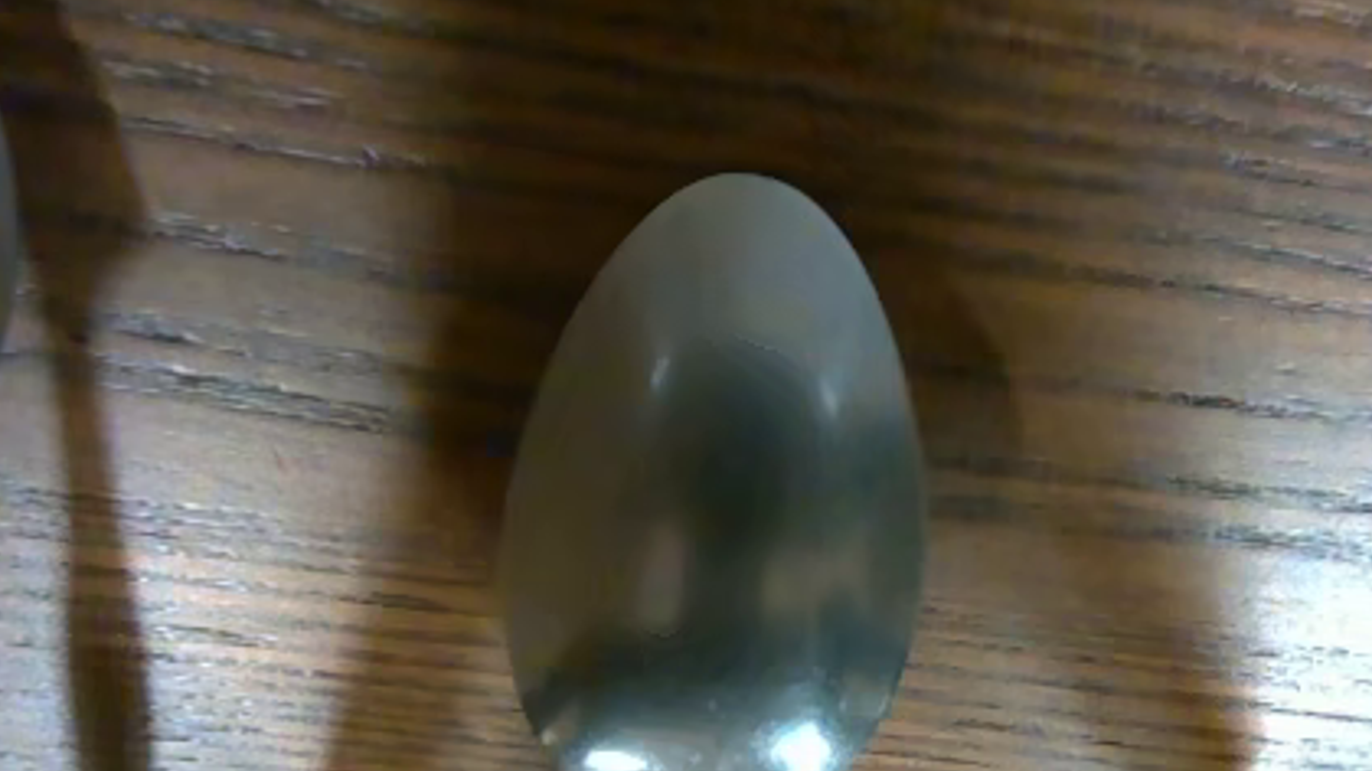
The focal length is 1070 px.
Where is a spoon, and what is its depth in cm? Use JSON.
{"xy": [717, 485], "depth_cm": 6.9}
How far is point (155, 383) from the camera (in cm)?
7.5
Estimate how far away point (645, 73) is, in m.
0.065
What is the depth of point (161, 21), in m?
0.063
